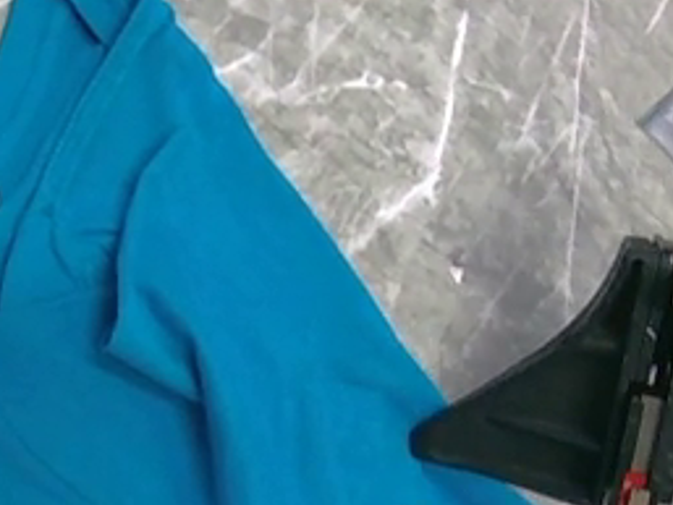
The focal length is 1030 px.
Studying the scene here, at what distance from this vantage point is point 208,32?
1.292ft

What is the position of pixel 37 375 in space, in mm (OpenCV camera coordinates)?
(-92, 37, 306)

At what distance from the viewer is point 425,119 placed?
1.579 ft

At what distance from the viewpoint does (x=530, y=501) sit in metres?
0.49

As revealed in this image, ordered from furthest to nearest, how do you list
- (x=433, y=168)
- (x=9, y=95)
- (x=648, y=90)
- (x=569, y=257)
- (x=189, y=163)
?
1. (x=648, y=90)
2. (x=569, y=257)
3. (x=433, y=168)
4. (x=189, y=163)
5. (x=9, y=95)

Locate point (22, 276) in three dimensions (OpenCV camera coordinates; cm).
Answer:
(-9.7, 0.7, 31.1)

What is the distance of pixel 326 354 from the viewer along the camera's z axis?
399 mm

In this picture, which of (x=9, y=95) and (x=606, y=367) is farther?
(x=606, y=367)

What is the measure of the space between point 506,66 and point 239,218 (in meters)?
0.21

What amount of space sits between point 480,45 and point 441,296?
131mm

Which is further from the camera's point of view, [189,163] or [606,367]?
[606,367]

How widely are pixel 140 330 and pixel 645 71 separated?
419mm

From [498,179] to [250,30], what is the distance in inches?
6.34

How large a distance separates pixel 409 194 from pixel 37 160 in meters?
0.19

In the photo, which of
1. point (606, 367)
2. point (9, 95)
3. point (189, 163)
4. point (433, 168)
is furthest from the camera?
point (433, 168)

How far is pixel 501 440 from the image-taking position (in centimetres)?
41.3

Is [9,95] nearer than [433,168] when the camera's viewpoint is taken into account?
Yes

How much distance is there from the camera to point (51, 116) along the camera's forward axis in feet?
1.09

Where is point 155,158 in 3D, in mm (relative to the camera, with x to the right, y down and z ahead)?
(-61, -31, 347)

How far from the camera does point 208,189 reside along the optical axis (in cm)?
36.5

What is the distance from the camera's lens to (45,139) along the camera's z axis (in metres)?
0.33

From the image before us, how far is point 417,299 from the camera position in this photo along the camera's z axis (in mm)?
456

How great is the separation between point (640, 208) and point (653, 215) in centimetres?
1.6
